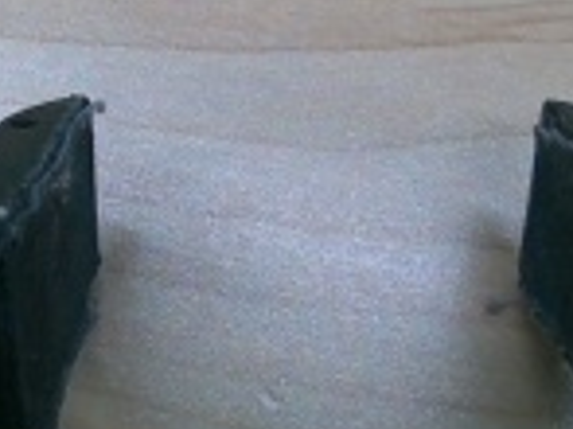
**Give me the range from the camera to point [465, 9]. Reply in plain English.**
Point [465, 9] sits 128 mm from the camera.

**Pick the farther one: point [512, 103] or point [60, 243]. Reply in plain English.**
For point [512, 103] versus point [60, 243], the deeper object is point [512, 103].

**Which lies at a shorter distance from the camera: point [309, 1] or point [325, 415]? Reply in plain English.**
In the depth comparison of point [309, 1] and point [325, 415], the closer one is point [325, 415].

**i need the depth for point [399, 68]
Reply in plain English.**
The distance from the camera to point [399, 68] is 122 mm.

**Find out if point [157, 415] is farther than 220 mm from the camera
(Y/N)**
N

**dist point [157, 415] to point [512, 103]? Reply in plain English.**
The direct distance between point [157, 415] and point [512, 103] works out to 65 mm.

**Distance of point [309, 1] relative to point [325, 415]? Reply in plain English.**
The 3D distance between point [325, 415] and point [309, 1] comes to 60 mm.

